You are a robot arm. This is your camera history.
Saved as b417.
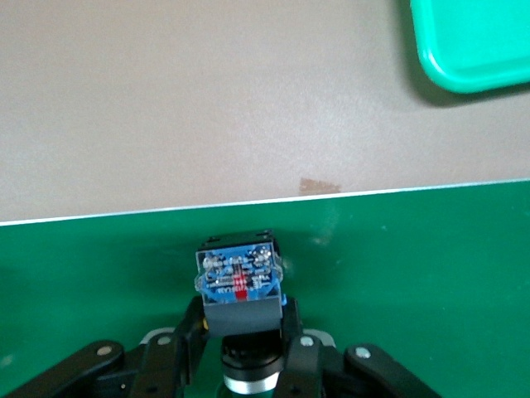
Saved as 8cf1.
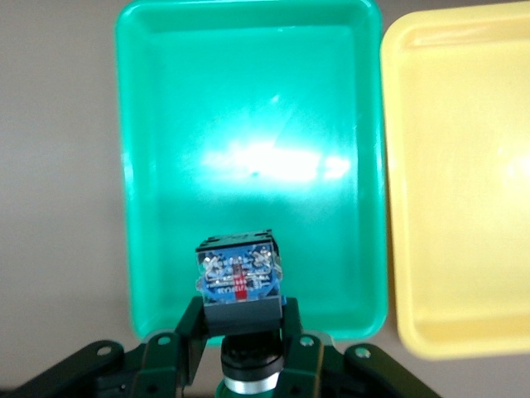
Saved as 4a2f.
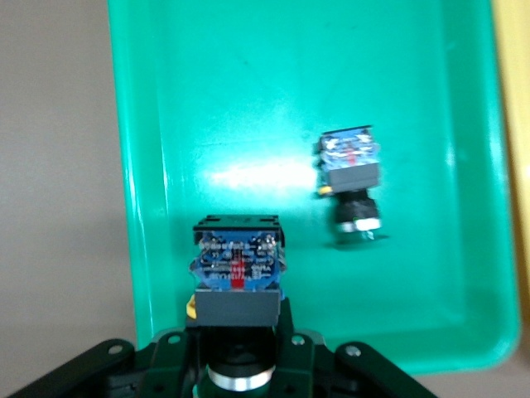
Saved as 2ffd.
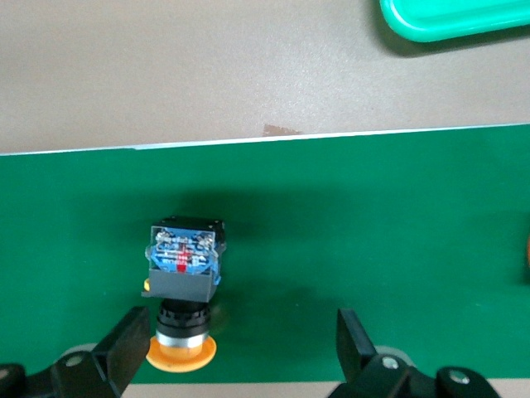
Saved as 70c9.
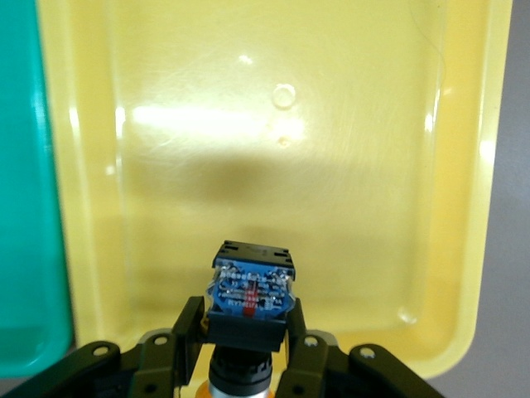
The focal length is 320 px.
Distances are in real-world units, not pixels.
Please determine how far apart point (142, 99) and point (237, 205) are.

9.1 centimetres

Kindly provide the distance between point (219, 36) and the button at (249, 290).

15.8 centimetres

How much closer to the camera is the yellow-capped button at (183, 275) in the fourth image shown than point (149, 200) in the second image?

16.9 centimetres

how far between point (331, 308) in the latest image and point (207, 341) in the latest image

13.1 centimetres

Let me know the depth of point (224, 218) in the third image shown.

14.2 centimetres

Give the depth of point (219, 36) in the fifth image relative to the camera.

20.1 centimetres

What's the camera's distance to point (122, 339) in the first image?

16.7 centimetres

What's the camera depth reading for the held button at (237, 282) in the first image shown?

13.5 centimetres

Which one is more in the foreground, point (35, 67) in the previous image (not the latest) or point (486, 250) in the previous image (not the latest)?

point (486, 250) in the previous image (not the latest)

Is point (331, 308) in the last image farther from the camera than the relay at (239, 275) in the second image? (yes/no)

yes

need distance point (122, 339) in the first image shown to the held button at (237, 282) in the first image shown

8.1 centimetres

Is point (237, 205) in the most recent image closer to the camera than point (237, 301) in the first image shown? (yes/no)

no

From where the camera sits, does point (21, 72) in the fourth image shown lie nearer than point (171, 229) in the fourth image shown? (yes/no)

no

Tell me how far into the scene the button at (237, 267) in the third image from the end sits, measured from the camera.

12.0 centimetres

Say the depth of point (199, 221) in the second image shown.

33.2 centimetres

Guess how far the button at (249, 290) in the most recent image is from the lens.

13.6 centimetres

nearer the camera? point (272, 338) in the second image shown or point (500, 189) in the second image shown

point (272, 338) in the second image shown

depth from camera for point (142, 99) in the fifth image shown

20.2 centimetres

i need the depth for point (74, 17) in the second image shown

32.1 centimetres

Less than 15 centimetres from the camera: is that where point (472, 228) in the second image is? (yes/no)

no

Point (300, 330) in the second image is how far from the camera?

12.7 centimetres

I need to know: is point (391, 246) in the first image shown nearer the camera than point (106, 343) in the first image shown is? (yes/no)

no

